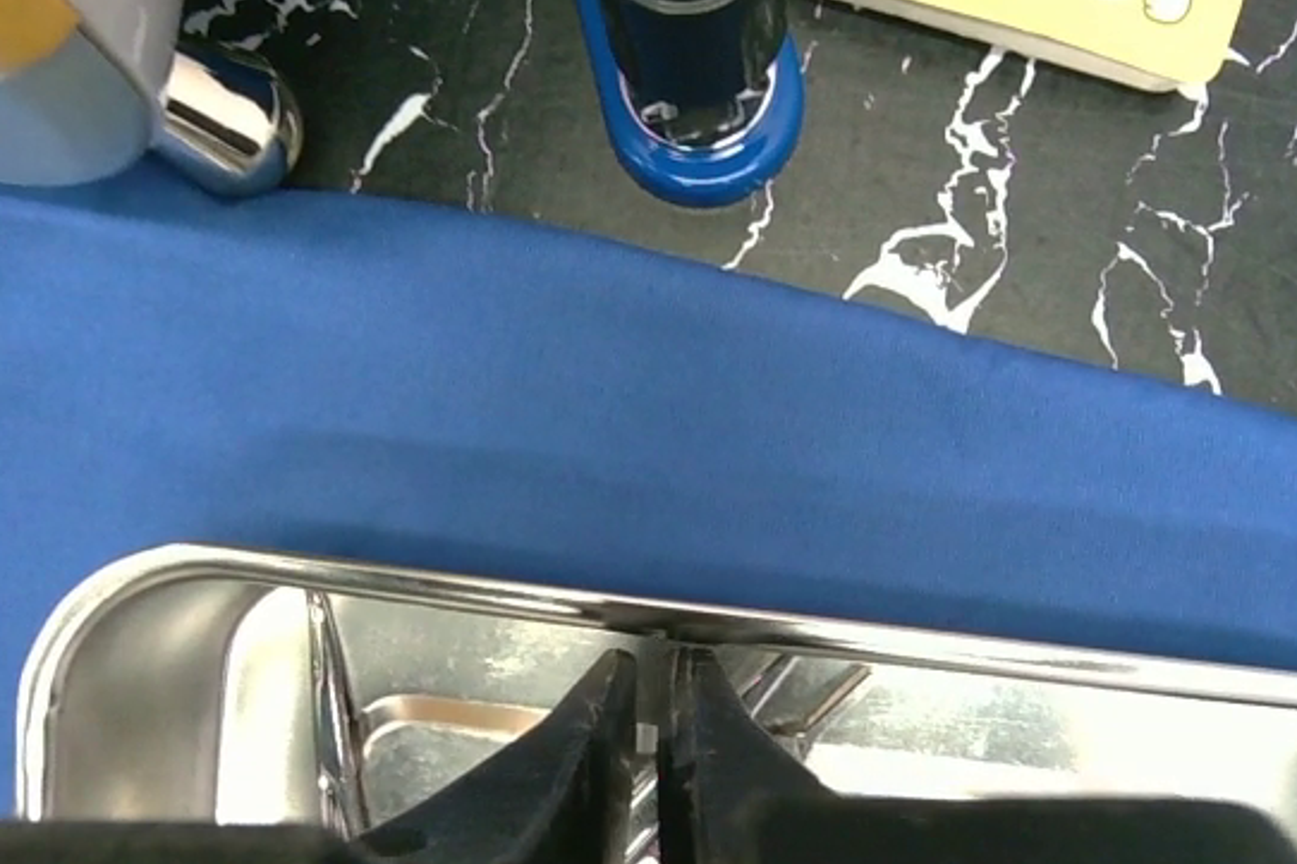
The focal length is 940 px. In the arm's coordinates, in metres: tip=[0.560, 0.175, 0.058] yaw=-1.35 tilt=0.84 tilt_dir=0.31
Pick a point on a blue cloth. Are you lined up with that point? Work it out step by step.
Blue cloth: at (290, 372)
Spot straight below the gripper: (662, 645)
Error right in the image: about -0.071 m
Error up in the image: about 0.051 m
Image right, in the arm's axes = (cos(yaw), sin(yaw)) = (cos(-1.35), sin(-1.35)) = (0.219, -0.976)
Image up, in the arm's axes = (-sin(yaw), cos(yaw)) = (0.976, 0.219)
Move = error right * image right + error up * image up = -0.071 * (0.219, -0.976) + 0.051 * (0.976, 0.219) = (0.034, 0.080) m
New position = tip + move = (0.560, 0.175) + (0.034, 0.080) = (0.594, 0.255) m
Distance to move = sqrt(0.034^2 + 0.080^2) = 0.087 m
Lined up (within 0.02 m)? 0.087 >= 0.02, so no
